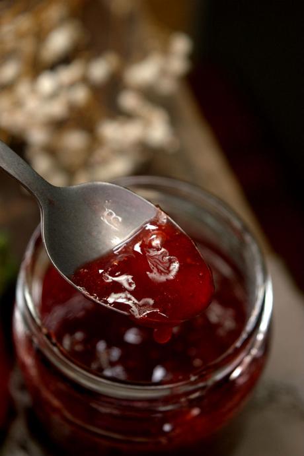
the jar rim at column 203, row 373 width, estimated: 59 mm.
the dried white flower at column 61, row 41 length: 18 mm.
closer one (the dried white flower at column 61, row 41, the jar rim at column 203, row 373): The jar rim.
